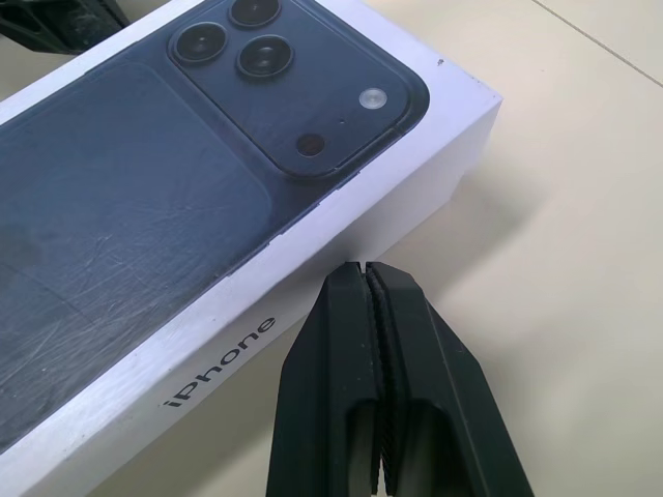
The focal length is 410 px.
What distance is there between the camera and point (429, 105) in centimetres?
9.4

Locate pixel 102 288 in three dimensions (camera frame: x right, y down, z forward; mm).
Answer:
(-47, 8, 85)

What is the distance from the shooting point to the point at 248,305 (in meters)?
0.08

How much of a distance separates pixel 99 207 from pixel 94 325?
2.8cm

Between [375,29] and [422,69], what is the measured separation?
0.02 meters

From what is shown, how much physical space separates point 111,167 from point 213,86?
0.03m

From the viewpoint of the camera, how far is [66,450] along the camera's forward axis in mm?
73

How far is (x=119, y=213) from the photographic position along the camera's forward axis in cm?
9.3

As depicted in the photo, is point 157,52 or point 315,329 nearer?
point 315,329

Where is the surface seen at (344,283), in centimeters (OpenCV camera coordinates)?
(0.4, 0.7, 8.2)

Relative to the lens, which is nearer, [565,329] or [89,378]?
[89,378]

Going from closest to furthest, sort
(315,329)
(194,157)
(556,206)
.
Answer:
(315,329), (194,157), (556,206)

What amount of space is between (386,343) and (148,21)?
0.11 metres

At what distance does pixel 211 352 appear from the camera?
0.280 feet

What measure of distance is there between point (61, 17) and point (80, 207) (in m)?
0.08

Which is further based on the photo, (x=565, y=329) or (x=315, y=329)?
(x=565, y=329)

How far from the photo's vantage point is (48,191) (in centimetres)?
9.6

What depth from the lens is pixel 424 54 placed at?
0.329 ft

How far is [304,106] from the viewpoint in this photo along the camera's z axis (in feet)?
0.32

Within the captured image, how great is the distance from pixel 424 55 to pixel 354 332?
0.238 feet

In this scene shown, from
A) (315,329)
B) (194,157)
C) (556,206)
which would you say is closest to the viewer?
(315,329)

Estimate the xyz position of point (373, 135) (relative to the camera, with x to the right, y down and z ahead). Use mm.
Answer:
(11, -26, 92)

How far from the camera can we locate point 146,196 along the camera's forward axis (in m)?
0.09
